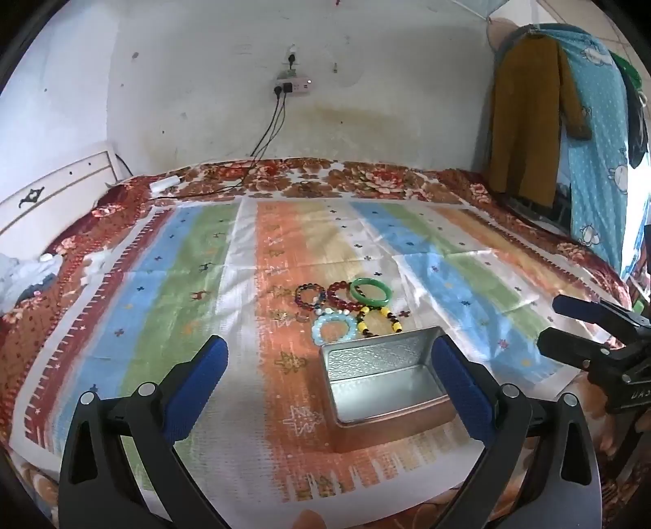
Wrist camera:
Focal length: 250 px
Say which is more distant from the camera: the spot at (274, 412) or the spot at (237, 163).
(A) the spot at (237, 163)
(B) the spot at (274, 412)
A
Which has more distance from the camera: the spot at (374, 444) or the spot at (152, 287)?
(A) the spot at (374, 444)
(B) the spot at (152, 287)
B
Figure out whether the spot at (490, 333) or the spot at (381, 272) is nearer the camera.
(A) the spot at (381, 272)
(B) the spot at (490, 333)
B
